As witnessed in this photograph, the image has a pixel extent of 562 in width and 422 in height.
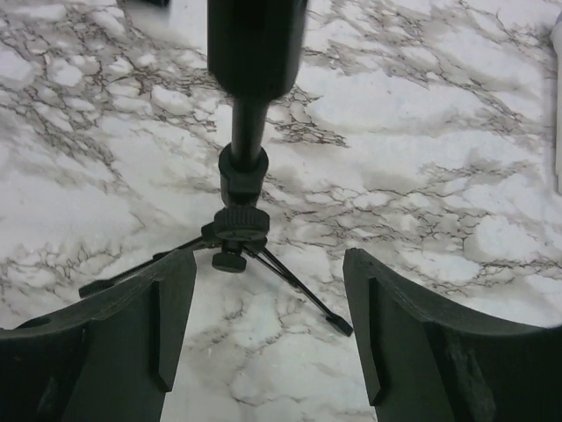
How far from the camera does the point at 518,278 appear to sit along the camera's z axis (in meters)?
0.313

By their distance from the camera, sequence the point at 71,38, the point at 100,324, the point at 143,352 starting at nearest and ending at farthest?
the point at 100,324
the point at 143,352
the point at 71,38

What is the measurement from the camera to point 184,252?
137mm

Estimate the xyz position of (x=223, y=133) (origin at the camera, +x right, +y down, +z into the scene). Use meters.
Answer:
(-0.053, -0.071, 0.306)

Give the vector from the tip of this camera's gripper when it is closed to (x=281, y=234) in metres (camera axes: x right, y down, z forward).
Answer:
(0.004, -0.002, 0.140)

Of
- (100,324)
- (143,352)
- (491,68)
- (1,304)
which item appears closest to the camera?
(100,324)

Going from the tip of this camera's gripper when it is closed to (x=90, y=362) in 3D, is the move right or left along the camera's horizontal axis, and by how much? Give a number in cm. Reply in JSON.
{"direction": "left", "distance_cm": 3.3}

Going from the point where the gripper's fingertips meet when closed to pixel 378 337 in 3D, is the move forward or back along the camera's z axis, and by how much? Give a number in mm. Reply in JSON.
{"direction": "back", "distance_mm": 48}

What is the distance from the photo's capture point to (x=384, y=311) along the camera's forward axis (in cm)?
9.5

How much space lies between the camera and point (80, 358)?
66 mm

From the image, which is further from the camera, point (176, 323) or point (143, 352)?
point (176, 323)

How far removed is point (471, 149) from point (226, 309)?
0.283m

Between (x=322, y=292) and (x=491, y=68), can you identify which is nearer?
(x=322, y=292)

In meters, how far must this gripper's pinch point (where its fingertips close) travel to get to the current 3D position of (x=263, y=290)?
0.131

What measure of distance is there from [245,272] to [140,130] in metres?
0.151

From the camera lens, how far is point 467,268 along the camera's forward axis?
0.308 meters

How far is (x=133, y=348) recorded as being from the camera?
0.088 m

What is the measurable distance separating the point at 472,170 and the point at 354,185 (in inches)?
5.03

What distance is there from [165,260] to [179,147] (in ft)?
0.624

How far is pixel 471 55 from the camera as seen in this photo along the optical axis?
1.264 feet

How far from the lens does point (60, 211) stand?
0.868ft

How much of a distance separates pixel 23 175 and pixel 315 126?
0.247m

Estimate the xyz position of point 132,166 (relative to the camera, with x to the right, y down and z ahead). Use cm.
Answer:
(-12.5, -3.8, 28.4)

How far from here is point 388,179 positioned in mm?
321

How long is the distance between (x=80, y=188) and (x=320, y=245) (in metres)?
0.199

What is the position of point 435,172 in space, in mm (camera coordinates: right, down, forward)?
(146, -39, 331)
